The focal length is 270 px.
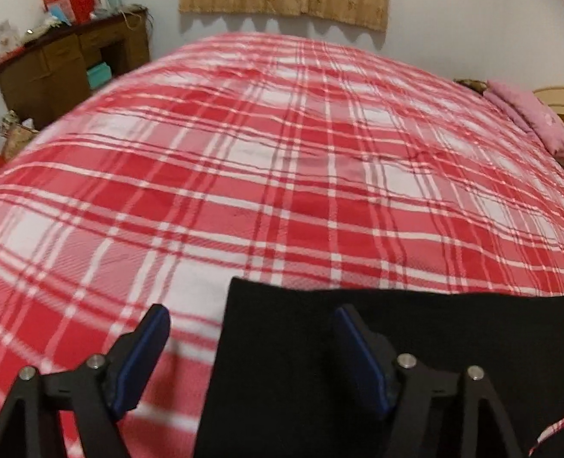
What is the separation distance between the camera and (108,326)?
0.401 feet

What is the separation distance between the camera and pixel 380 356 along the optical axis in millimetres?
81

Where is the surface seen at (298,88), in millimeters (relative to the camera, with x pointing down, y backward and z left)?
(-249, -420, -35)

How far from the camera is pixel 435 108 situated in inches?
20.34

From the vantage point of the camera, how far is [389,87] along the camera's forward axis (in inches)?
21.14

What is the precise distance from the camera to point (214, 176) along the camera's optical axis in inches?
8.98

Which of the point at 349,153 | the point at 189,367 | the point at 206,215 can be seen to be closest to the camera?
the point at 189,367

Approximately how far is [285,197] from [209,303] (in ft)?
0.377

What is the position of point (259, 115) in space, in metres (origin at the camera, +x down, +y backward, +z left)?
(-0.150, -0.323, 0.027)

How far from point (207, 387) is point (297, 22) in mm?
2193

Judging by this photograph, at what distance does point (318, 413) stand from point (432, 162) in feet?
1.096

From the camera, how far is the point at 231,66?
1.510ft

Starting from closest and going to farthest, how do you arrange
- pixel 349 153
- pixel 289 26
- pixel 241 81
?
pixel 349 153 → pixel 241 81 → pixel 289 26

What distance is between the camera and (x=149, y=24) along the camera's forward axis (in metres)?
1.521

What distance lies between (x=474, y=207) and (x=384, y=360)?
0.949 feet

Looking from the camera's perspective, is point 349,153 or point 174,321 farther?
point 349,153

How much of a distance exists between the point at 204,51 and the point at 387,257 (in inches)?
29.29

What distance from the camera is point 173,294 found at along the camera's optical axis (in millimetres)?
148

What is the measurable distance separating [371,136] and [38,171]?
41.2 cm

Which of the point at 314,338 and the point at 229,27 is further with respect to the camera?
the point at 229,27

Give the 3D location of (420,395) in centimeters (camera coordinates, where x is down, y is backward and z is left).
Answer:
(4.8, -5.9, -4.3)

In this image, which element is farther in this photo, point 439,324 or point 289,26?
point 289,26

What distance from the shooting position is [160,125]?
26.8 centimetres
